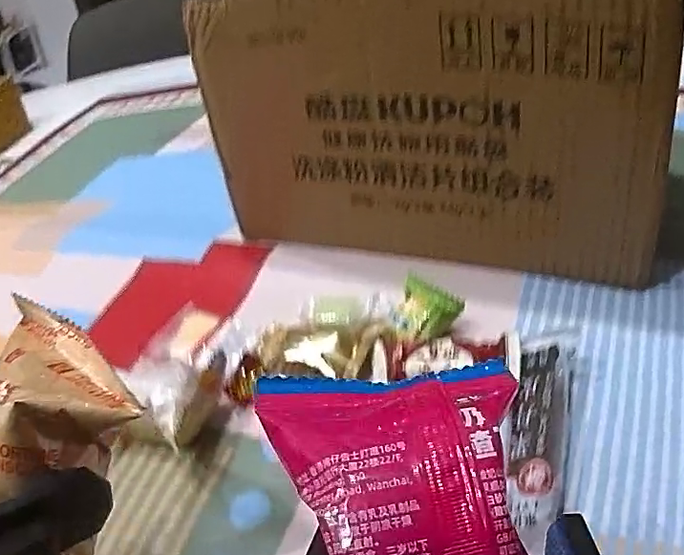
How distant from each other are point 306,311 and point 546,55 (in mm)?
161

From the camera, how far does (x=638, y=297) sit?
9.81 inches

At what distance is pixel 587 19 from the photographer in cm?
18.9

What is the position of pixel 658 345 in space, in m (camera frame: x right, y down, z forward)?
(0.137, 0.027, 0.228)

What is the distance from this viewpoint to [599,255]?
0.821 ft

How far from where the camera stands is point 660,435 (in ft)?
0.640

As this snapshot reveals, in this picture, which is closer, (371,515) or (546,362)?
(371,515)

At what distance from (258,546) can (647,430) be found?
0.154 meters

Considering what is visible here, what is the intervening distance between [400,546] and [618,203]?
7.56 inches

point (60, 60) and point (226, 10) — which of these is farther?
point (60, 60)

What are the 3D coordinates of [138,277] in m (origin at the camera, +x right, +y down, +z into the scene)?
(-0.128, -0.003, 0.357)

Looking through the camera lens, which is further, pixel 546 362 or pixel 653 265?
pixel 653 265

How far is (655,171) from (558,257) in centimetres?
6.6

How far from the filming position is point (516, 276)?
0.913 ft

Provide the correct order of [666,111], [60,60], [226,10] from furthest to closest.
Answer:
[60,60], [226,10], [666,111]

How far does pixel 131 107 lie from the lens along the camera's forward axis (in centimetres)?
69.3

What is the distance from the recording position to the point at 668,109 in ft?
0.643

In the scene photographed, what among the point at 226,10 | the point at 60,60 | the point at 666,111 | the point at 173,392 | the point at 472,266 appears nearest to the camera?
the point at 666,111

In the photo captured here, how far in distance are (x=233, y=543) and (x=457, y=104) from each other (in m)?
0.194

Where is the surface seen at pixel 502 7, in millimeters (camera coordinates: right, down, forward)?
(56, -105, 202)

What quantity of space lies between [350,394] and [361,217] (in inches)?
7.49

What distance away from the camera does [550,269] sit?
268 mm

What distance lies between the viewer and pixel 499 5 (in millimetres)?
202
